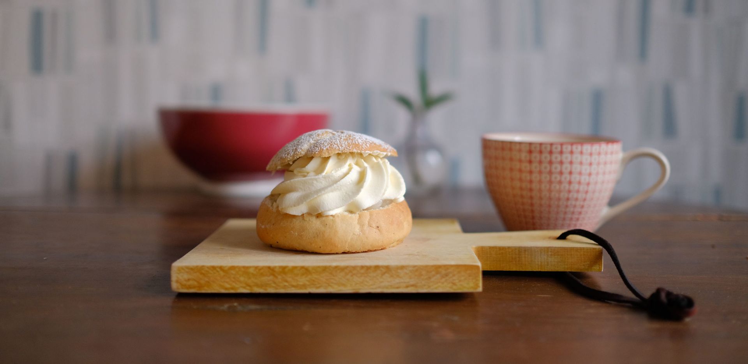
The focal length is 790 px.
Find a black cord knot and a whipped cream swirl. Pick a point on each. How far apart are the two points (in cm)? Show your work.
Black cord knot: pixel (651, 305), depth ≈ 37.5 cm
Whipped cream swirl: pixel (338, 184), depth ≈ 43.7 cm
Gap in the image plane ≈ 16.2 cm
Depth gap = 43.7 - 37.5 = 6.2 cm
Straight-line distance = sqrt(gap in the image plane^2 + depth gap^2) = sqrt(16.2^2 + 6.2^2) = 17.3 cm
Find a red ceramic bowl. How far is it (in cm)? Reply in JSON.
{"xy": [235, 138], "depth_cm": 68.0}
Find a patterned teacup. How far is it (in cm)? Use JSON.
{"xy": [559, 179], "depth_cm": 49.2}
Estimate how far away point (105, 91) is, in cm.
79.0
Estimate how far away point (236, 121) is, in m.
0.68
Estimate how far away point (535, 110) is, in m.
0.79
